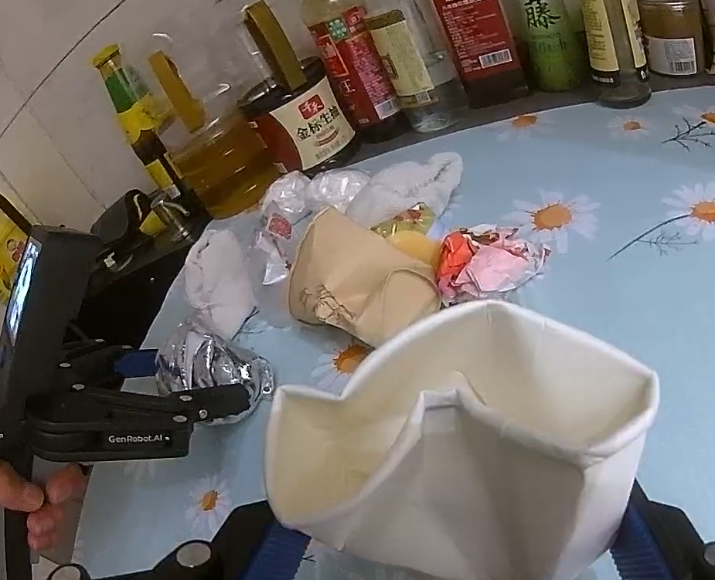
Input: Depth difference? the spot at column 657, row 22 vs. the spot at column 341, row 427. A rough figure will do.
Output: 0.24 m
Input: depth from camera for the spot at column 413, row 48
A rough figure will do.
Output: 0.40 m
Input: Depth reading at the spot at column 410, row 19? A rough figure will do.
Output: 0.38 m
